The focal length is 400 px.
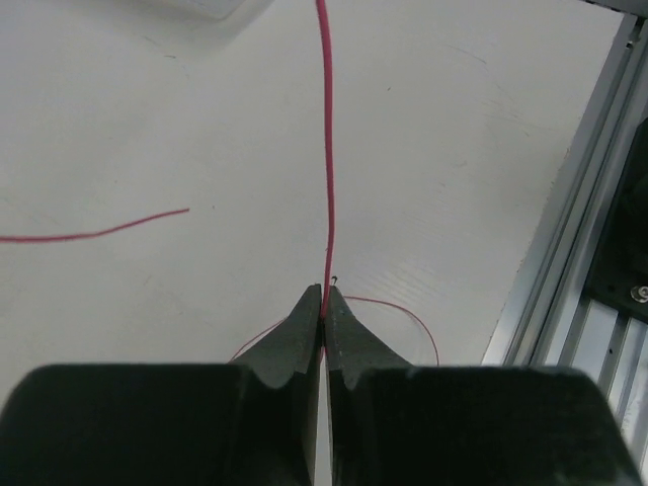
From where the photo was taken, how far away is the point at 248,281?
333 mm

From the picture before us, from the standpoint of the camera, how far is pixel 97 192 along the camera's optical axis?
37.1 cm

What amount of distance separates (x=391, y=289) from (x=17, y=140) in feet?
1.309

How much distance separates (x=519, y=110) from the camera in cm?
39.5

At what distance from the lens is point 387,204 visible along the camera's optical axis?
35.8 cm

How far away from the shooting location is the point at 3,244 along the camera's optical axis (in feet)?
1.157

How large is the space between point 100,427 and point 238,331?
29.5 cm

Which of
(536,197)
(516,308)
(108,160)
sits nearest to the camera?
(516,308)

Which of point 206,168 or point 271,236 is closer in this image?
point 271,236

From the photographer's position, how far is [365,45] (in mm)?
435

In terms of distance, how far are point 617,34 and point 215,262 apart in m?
0.494

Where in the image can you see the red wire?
(328, 152)

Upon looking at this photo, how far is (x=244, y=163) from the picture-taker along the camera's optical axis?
378 mm

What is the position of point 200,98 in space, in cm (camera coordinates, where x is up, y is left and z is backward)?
(15.7, 13.1, -41.1)

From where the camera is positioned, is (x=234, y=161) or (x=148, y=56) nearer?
(x=234, y=161)

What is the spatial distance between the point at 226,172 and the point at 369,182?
5.30 inches

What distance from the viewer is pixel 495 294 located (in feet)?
1.062

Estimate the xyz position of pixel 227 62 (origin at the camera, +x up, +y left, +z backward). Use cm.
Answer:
(20.4, 10.8, -43.0)
